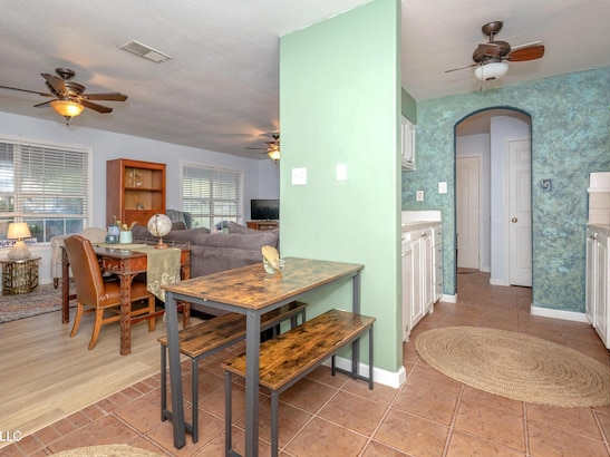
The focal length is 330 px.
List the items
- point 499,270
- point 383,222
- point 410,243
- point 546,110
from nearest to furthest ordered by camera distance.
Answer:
point 383,222 < point 410,243 < point 546,110 < point 499,270

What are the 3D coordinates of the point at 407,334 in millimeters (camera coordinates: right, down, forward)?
(825, 864, 2738)

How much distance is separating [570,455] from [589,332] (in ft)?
6.64

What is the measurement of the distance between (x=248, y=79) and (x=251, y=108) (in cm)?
106

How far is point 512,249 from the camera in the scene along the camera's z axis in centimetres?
504

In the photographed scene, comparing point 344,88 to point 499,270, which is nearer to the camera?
point 344,88

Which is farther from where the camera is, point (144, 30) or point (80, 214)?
point (80, 214)

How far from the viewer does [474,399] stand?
2.00 meters

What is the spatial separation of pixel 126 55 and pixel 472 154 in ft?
18.3

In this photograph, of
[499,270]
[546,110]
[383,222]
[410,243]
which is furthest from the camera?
[499,270]

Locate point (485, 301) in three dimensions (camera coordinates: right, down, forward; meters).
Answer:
(2.16, 0.88, 4.11)

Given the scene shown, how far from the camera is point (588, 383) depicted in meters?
2.18

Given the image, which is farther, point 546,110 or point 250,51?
point 546,110

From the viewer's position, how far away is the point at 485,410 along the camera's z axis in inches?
74.2

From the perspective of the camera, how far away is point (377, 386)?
2.13 m

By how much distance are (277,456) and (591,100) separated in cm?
415

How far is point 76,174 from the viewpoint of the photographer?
526cm

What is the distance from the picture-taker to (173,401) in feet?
4.98

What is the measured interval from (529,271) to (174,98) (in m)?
5.38

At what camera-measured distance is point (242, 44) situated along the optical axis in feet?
8.74

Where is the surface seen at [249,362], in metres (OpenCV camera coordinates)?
(-0.22, 0.53, 1.30)

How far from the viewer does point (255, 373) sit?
131cm

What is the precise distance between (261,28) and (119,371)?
2670 mm
